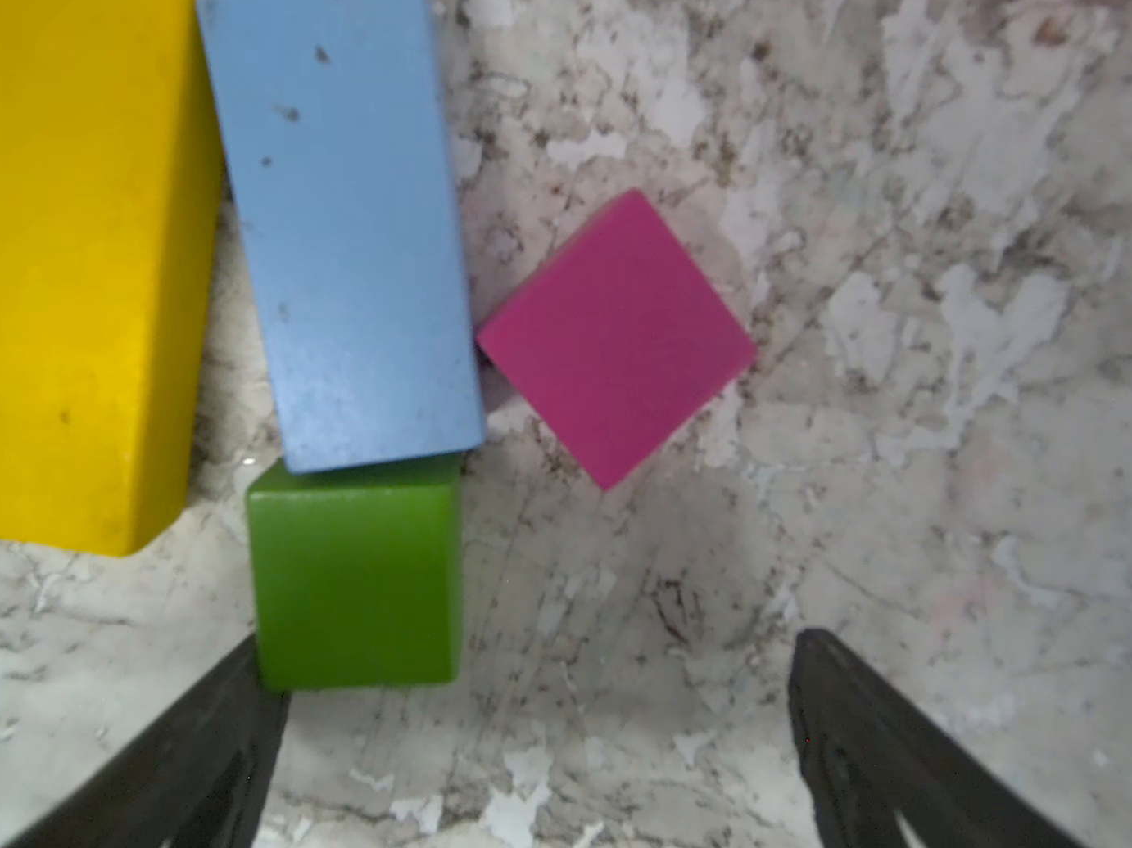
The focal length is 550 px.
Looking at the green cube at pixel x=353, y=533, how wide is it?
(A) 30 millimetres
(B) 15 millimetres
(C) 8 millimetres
(A)

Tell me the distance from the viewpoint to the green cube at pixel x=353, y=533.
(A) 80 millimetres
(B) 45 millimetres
(A)

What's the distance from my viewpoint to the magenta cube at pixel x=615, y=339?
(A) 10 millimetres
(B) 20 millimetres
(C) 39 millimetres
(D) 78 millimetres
(D)

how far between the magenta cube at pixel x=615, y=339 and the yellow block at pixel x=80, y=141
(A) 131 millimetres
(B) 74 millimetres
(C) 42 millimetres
(B)

